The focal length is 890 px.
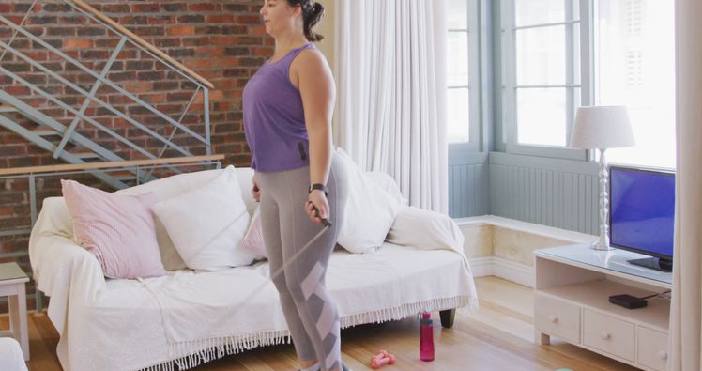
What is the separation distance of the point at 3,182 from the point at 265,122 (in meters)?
2.94

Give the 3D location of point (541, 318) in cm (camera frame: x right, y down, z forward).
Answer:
(90, 63, 429)

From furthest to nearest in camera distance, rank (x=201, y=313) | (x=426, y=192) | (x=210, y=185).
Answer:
(x=426, y=192) → (x=210, y=185) → (x=201, y=313)

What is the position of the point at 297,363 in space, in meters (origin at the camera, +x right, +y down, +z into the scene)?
(-0.24, 0.80, 4.02)

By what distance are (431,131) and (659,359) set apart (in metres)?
2.11

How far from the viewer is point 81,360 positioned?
3.56 meters

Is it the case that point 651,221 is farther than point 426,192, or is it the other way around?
point 426,192

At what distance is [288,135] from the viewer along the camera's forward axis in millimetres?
2912

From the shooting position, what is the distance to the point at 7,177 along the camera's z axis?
5232mm

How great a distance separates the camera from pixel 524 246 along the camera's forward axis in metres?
5.58

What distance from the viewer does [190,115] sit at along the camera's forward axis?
5.84 meters

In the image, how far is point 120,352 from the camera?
3620 millimetres

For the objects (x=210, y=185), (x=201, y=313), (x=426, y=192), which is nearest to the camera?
(x=201, y=313)

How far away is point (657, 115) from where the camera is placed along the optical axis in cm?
487

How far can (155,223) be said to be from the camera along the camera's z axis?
443cm

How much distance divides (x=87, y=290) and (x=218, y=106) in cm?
249

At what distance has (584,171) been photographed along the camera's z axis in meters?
5.23

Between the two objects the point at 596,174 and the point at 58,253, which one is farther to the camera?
the point at 596,174

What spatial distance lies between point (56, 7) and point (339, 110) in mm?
1867

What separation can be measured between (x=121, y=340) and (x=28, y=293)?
175cm

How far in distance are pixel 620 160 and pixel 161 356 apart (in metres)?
2.83

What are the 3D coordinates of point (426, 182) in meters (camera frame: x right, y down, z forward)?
(0.45, -0.02, 5.36)
